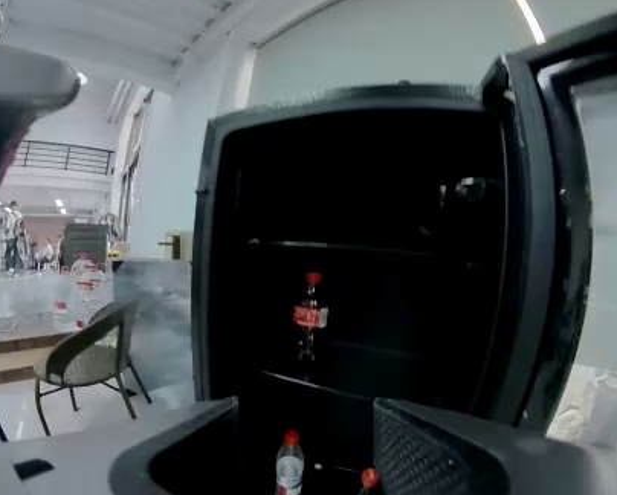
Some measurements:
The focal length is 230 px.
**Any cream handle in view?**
no

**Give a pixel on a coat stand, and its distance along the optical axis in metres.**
I don't see any coat stand in this image.

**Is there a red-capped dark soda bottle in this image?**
yes

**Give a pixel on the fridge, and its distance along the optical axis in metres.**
x=258, y=213, 0.376m

